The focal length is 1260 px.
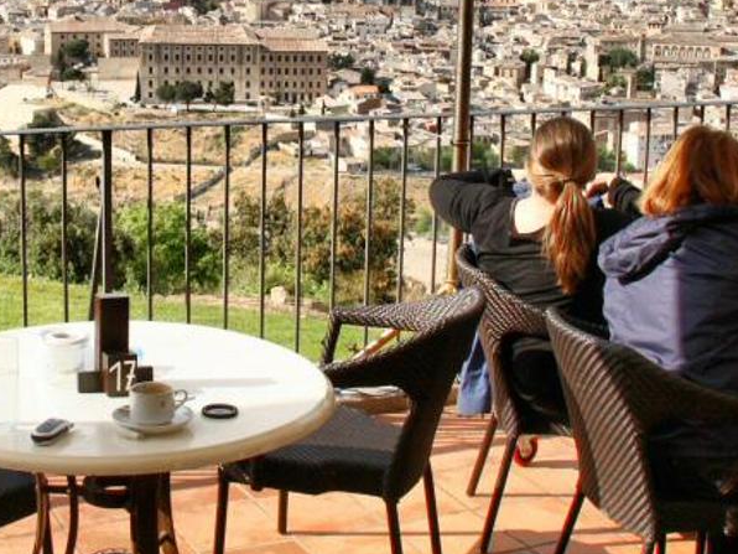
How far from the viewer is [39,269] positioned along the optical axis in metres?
18.3

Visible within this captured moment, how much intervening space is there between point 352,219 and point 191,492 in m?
14.9

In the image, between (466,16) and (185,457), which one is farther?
(466,16)

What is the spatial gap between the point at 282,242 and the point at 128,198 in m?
7.76

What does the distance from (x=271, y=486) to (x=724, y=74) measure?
39.4 m

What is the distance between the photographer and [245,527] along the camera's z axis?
3553 mm

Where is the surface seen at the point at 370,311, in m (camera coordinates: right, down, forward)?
(0.00, 0.09, 3.34)

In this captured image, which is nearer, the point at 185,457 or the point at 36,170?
the point at 185,457

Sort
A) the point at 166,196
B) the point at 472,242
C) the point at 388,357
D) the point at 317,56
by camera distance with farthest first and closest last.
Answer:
1. the point at 317,56
2. the point at 166,196
3. the point at 472,242
4. the point at 388,357

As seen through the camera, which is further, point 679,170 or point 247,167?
point 247,167

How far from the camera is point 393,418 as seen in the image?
15.2 ft

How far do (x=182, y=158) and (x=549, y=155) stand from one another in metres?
34.3

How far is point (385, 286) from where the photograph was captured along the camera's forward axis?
59.6 ft

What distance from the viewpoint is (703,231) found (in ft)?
9.14

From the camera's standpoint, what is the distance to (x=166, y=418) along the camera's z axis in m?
2.30

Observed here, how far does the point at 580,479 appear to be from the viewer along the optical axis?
118 inches

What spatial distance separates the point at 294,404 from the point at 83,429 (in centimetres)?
42

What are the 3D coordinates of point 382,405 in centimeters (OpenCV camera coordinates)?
(4, 46, 452)

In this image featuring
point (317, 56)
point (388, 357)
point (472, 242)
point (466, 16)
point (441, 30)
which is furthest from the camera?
point (441, 30)

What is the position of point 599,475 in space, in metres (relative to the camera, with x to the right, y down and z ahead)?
(0.51, 0.44, 2.87)

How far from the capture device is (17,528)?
3.53 metres

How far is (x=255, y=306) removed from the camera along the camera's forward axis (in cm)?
1489

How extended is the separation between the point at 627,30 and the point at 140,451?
5481 centimetres
